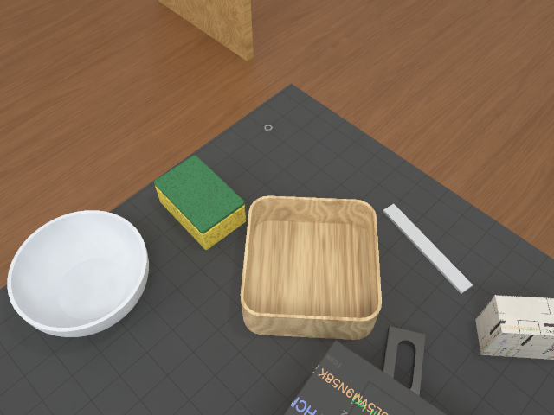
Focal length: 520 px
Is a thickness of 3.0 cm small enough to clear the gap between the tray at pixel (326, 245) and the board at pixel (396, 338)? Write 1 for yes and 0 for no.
0
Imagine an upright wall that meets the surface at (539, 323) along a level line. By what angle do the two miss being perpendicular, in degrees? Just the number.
0
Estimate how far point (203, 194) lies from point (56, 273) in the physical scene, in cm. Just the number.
17.4
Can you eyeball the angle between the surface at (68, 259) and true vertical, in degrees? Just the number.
55
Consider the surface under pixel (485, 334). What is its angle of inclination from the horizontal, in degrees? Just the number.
90
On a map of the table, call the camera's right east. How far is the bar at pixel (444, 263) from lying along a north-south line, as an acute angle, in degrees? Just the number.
33
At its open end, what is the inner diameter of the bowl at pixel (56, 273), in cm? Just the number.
12.4
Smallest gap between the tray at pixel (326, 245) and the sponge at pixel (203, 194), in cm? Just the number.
1.1
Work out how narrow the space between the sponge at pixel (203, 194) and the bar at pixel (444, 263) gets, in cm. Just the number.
15.7
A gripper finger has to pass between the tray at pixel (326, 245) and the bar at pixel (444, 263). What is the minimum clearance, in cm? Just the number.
3.2
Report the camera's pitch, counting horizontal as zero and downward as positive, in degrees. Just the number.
55
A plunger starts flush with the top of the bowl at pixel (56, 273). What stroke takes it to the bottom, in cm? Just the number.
4.7
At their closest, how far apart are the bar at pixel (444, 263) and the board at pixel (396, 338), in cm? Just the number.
6.5
